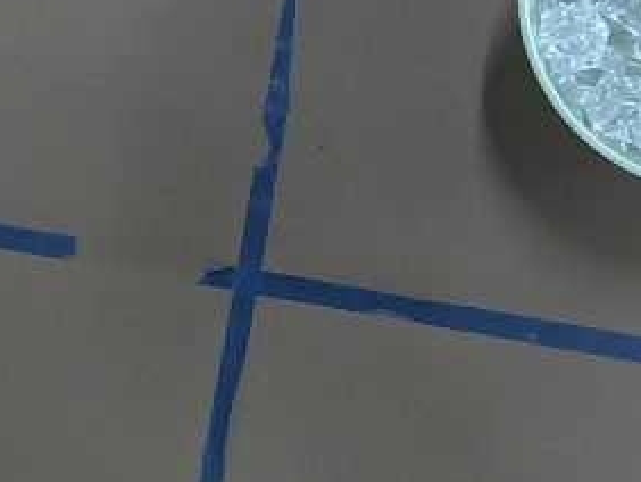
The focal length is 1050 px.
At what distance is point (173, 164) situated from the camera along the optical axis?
426 mm

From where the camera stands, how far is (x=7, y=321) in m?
0.436

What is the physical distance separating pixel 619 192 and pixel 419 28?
0.100 meters

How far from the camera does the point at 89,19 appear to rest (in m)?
0.431

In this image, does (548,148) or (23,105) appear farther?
(23,105)

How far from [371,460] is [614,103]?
0.165m

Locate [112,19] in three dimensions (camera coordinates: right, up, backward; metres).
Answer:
(-0.086, 0.092, -0.430)

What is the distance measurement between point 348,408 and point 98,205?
0.130m

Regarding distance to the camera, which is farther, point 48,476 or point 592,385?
point 48,476

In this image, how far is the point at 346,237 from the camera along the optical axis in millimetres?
417

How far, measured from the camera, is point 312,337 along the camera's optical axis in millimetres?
419

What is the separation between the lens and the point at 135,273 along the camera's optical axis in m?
0.429

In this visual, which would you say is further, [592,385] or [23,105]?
[23,105]

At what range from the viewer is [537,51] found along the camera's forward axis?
1.170 feet

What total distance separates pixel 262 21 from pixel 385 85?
0.057 m

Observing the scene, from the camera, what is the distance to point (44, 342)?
1.424 feet

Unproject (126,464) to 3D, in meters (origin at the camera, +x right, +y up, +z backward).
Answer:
(-0.077, -0.089, -0.429)

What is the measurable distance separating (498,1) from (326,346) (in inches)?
6.00

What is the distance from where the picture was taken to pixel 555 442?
16.01 inches

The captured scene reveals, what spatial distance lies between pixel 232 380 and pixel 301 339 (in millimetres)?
32

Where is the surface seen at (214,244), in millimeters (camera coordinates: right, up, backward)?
(-42, -1, -424)
